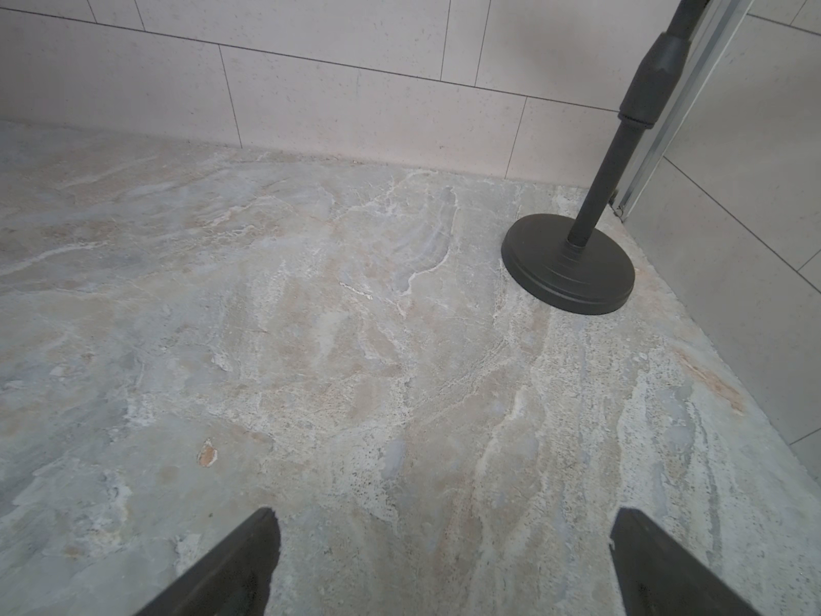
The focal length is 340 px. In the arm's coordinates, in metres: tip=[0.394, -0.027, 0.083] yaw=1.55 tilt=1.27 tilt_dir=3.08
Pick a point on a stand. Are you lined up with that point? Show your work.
Stand: pixel (568, 267)
Going straight down, the gripper lands at: (423, 580)
Gap right in the image ≈ 0.103 m
Gap up in the image ≈ 0.195 m
Image right, in the arm's axes = (cos(yaw), sin(yaw)) = (cos(1.55), sin(1.55)) = (0.021, 1.000)
Image up, in the arm's axes = (-sin(yaw), cos(yaw)) = (-1.000, 0.021)
Move = gap right × image right + gap up × image up = 0.103 × (0.021, 1.000) + 0.195 × (-1.000, 0.021) = (-0.193, 0.107) m
Target = tip + move = (0.394, -0.027) + (-0.193, 0.107) = (0.201, 0.080) m
Length of the move = √((-0.193)² + 0.107²) = 0.221 m
Lined up (within 0.02 m)? 0.221 ≥ 0.02, so no
